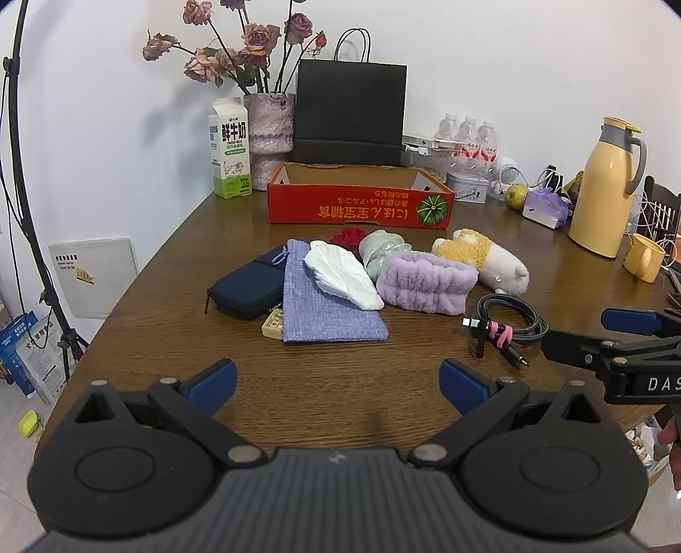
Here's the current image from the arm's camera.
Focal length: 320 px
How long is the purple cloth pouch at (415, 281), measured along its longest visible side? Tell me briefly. About 0.096 m.
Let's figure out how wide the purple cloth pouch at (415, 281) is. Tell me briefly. Close to 0.062 m.
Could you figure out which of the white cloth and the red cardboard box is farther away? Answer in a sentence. The red cardboard box lies farther out.
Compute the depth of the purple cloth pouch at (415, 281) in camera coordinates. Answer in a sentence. The depth is 0.312 m.
